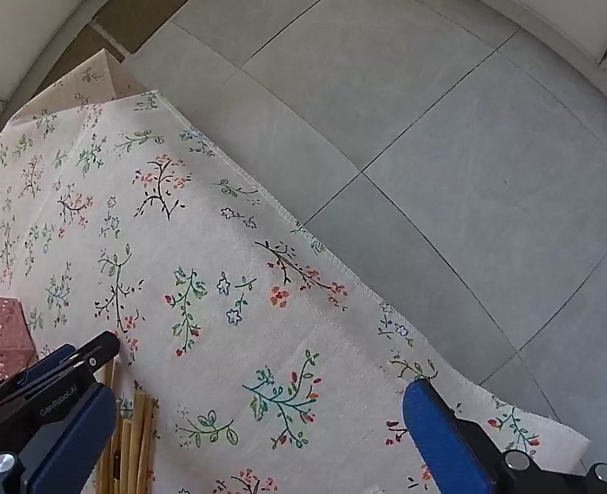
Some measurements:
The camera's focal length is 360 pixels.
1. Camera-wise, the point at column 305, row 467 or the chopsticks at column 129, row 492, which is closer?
the point at column 305, row 467
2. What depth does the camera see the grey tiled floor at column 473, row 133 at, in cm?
about 42.5 cm
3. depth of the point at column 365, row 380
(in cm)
about 16.8 cm
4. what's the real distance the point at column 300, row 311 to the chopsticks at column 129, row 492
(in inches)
about 7.4 in
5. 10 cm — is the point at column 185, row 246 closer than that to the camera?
no
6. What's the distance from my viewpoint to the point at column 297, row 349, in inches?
about 7.1 in
